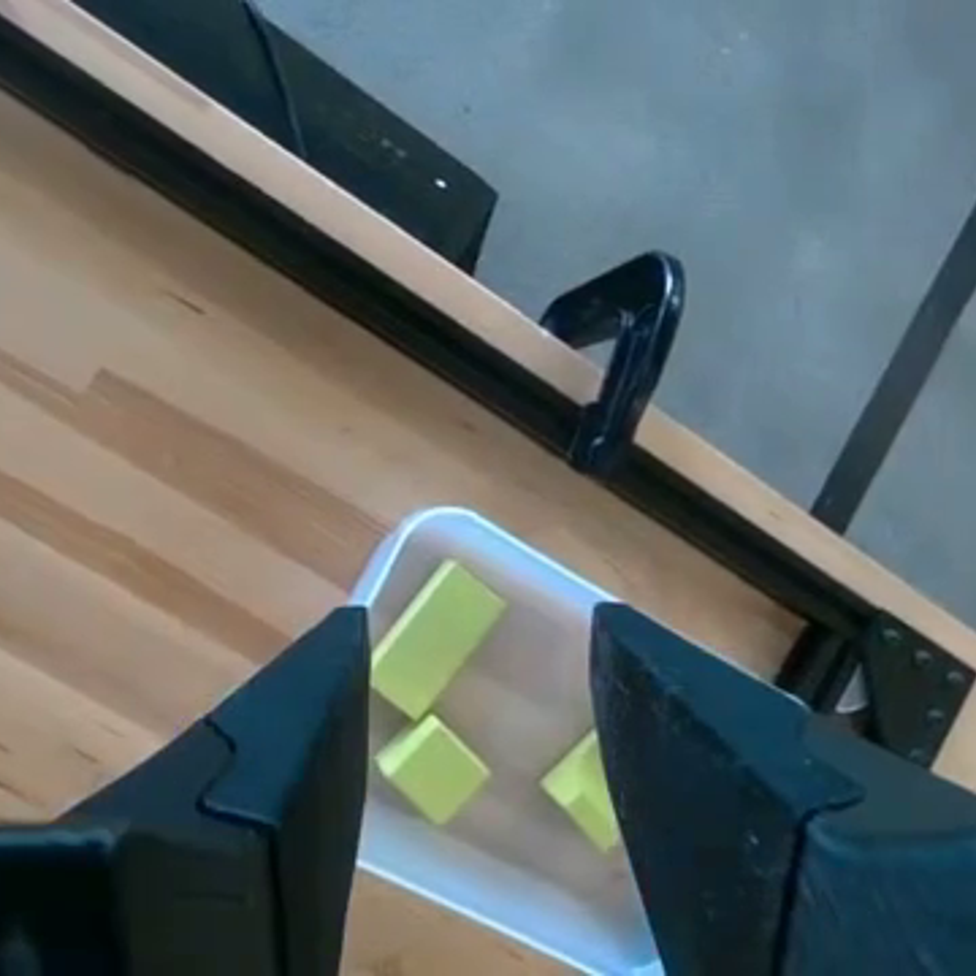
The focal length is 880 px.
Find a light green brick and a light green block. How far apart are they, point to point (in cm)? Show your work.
Light green brick: at (573, 782), depth ≈ 38.1 cm
Light green block: at (435, 635), depth ≈ 36.3 cm
Difference across the image ≈ 9.0 cm
Depth difference = 38.1 − 36.3 = 1.8 cm
Distance = √(difference across the image² + depth difference²) = √(9.0² + 1.8²) = 9.2 cm
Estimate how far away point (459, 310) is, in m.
0.37
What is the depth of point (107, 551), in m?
0.35
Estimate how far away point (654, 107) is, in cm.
131.9
